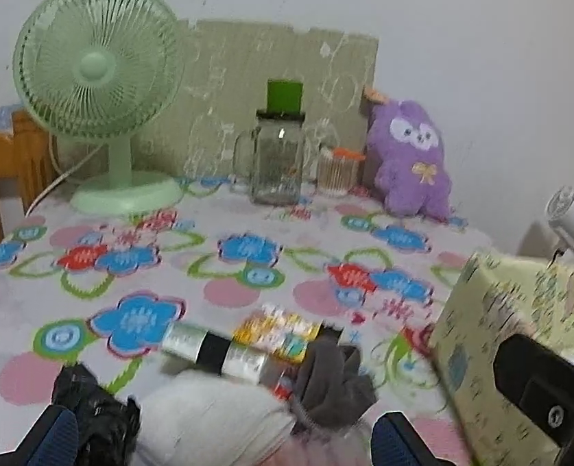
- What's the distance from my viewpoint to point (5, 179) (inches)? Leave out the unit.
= 26.1
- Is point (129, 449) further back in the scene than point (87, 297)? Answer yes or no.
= No
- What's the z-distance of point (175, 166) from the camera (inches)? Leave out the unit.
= 28.8
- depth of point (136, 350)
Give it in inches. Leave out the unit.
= 11.9
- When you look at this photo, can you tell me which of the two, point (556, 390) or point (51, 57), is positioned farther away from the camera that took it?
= point (51, 57)
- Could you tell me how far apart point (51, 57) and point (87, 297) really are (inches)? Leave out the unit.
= 11.7
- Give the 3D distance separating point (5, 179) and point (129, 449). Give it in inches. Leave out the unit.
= 26.6
